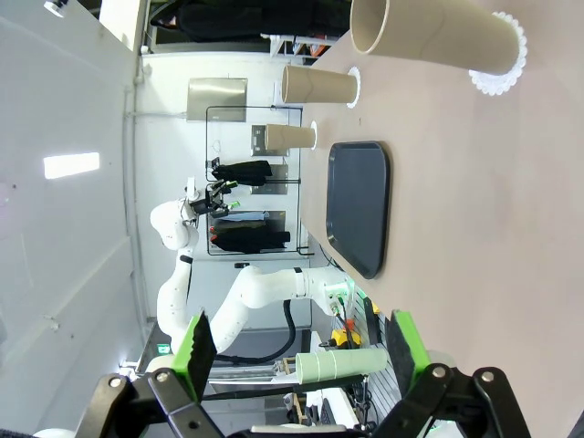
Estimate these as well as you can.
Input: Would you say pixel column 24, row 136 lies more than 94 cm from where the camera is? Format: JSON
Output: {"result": true}
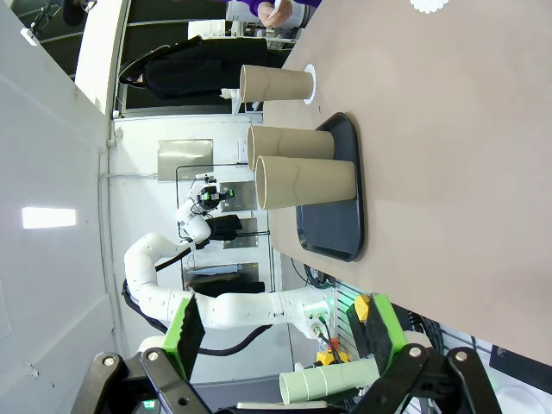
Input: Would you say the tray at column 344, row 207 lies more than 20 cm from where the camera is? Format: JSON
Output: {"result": true}
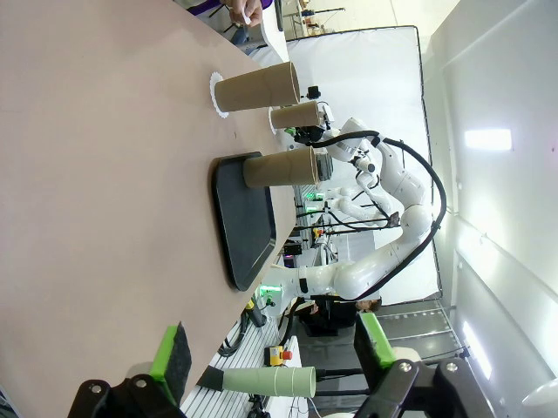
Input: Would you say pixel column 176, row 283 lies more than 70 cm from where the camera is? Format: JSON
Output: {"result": false}
